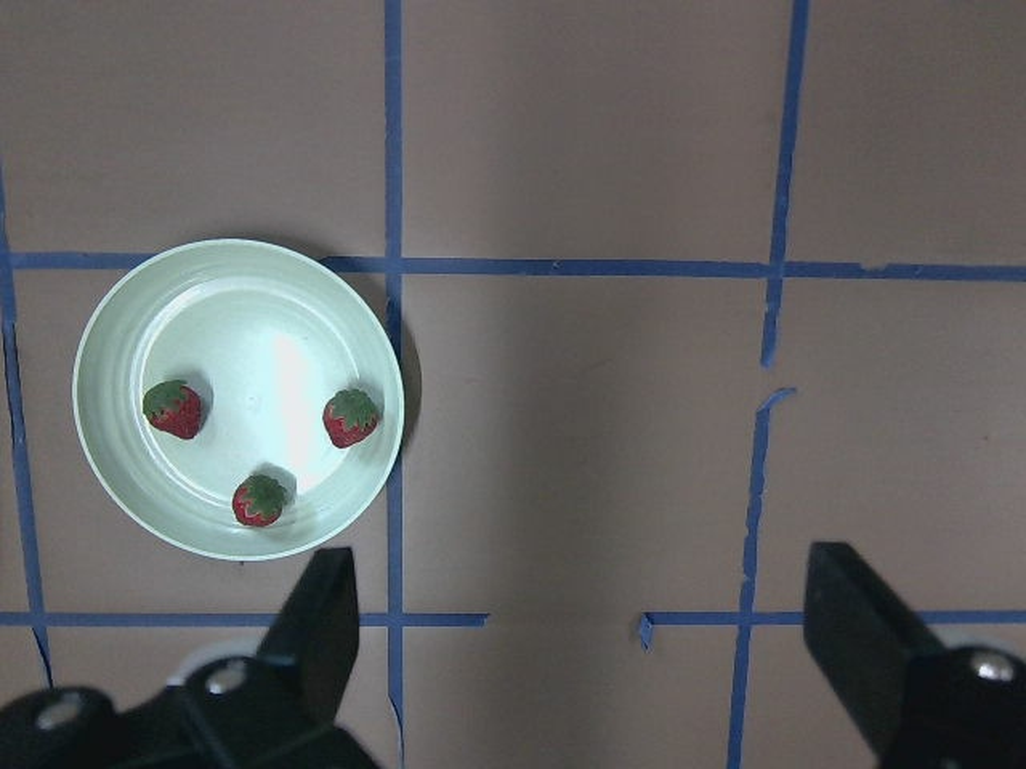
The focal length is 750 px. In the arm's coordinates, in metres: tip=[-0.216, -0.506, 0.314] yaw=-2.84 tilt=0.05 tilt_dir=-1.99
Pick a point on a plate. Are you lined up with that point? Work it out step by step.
Plate: pixel (242, 306)
Where the gripper would land: (538, 358)
Offset right in the picture ≈ -0.182 m
Offset up in the picture ≈ 0.036 m
Picture right, in the arm's axes = (cos(yaw), sin(yaw)) = (cos(-2.84), sin(-2.84)) = (-0.955, -0.297)
Picture up, in the arm's axes = (-sin(yaw), cos(yaw)) = (0.297, -0.955)
Move = offset right × picture right + offset up × picture up = -0.182 × (-0.955, -0.297) + 0.036 × (0.297, -0.955) = (0.185, 0.020) m
Goal = tip + move = (-0.216, -0.506) + (0.185, 0.020) = (-0.031, -0.486) m
Length of the move = √(0.185² + 0.020²) = 0.186 m
Lined up (within 0.02 m)? 0.186 ≥ 0.02, so no
